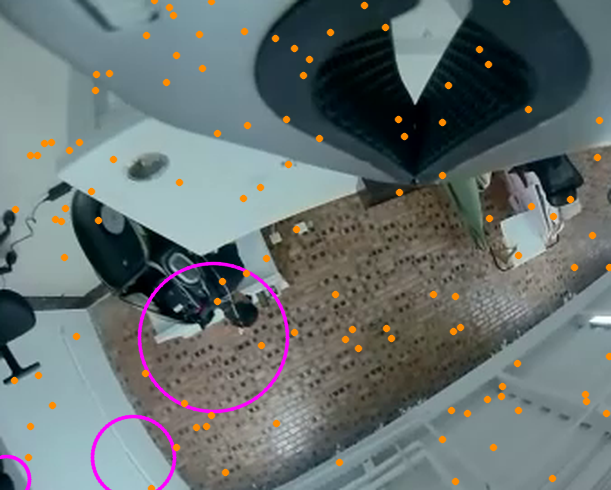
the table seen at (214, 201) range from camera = 2.0 feet
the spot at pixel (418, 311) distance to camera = 7.7 feet
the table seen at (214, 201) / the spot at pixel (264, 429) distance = 7.5 feet
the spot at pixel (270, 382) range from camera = 7.4 feet
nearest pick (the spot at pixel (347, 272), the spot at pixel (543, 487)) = the spot at pixel (543, 487)
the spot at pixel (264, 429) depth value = 7.1 feet
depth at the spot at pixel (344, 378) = 7.3 feet
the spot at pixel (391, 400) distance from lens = 7.2 feet
